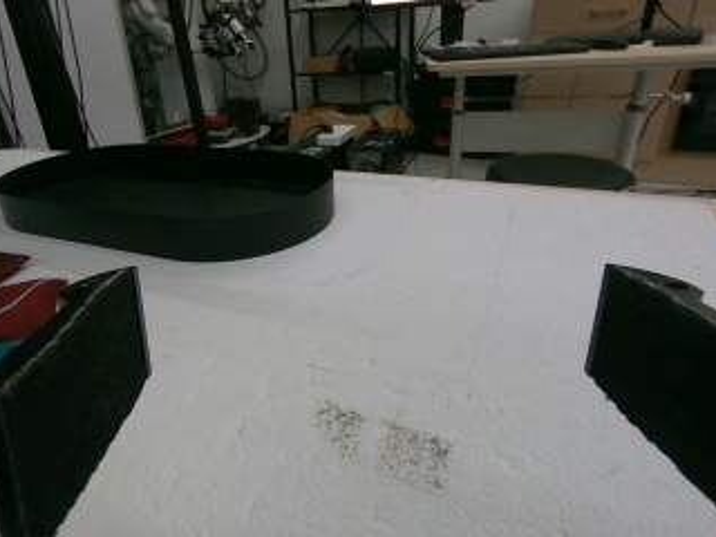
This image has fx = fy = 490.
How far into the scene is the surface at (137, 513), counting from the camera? 14 cm
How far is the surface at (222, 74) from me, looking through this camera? 325 cm
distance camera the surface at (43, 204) 33 cm
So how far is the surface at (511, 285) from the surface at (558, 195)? 16 cm
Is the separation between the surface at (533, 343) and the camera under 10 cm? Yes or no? No
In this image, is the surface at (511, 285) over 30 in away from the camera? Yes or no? No
